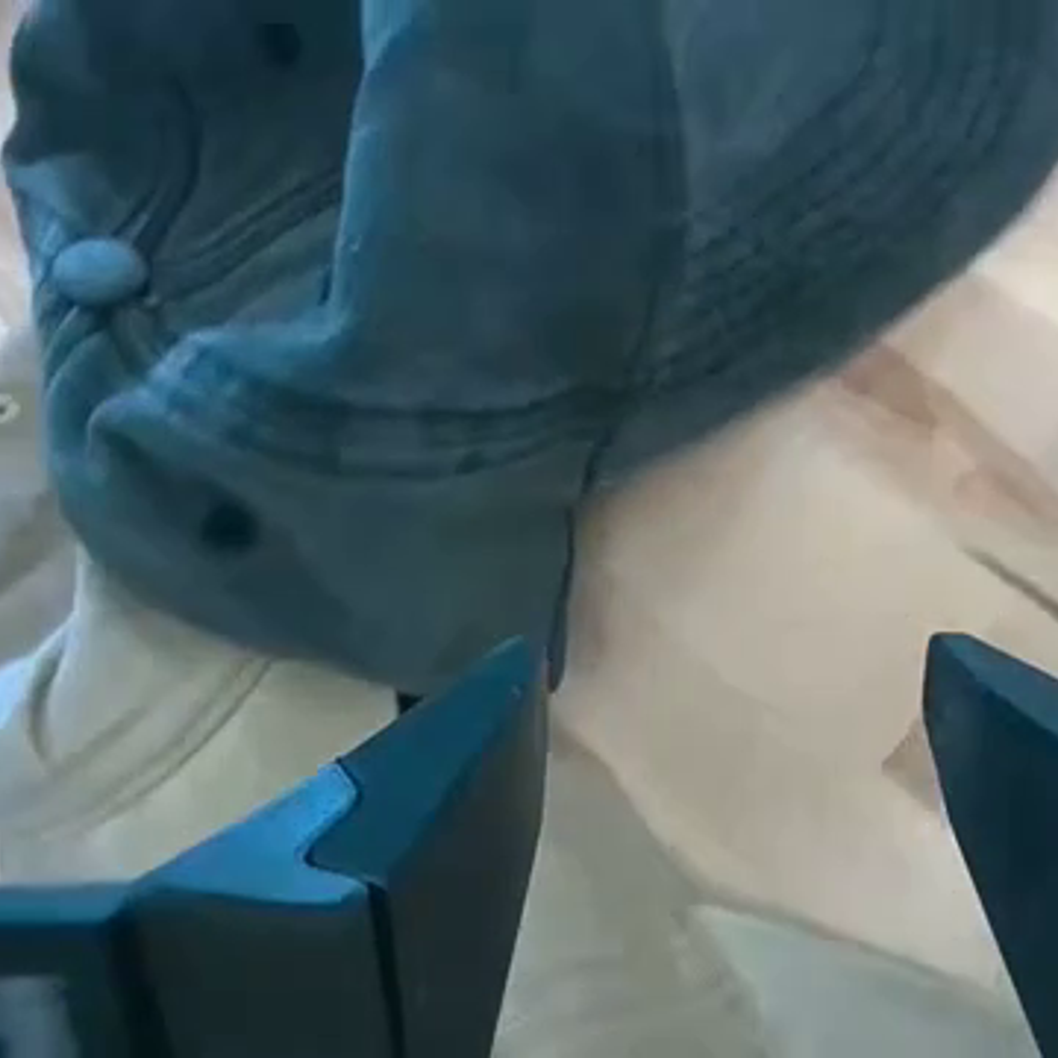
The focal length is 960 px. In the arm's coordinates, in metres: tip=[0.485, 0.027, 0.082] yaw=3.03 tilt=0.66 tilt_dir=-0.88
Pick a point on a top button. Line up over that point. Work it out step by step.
Top button: pixel (98, 268)
Spot straight below the gripper: (937, 660)
Error right in the image ≈ -0.193 m
Error up in the image ≈ 0.094 m
Image right, in the arm's axes = (cos(yaw), sin(yaw)) = (cos(3.03), sin(3.03)) = (-0.994, 0.111)
Image up, in the arm's axes = (-sin(yaw), cos(yaw)) = (-0.111, -0.994)
Move = error right · image right + error up · image up = -0.193 · (-0.994, 0.111) + 0.094 · (-0.111, -0.994) = (0.181, -0.115) m
Target = tip + move = (0.485, 0.027) + (0.181, -0.115) = (0.666, -0.088) m
Length of the move = √(0.181² + (-0.115)²) = 0.214 m
Lined up already (within 0.02 m)? 0.214 ≥ 0.02, so no
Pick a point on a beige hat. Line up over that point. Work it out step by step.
Beige hat: pixel (98, 724)
Spot straight below the gripper: (937, 660)
Error right in the image ≈ -0.248 m
Error up in the image ≈ -0.026 m
Image right, in the arm's axes = (cos(yaw), sin(yaw)) = (cos(3.03), sin(3.03)) = (-0.994, 0.111)
Image up, in the arm's axes = (-sin(yaw), cos(yaw)) = (-0.111, -0.994)
Move = error right · image right + error up · image up = -0.248 · (-0.994, 0.111) + (-0.026) · (-0.111, -0.994) = (0.249, -0.002) m
Target = tip + move = (0.485, 0.027) + (0.249, -0.002) = (0.734, 0.025) m
Length of the move = √(0.249² + (-0.002)²) = 0.249 m
Lined up already (within 0.02 m)? 0.249 ≥ 0.02, so no
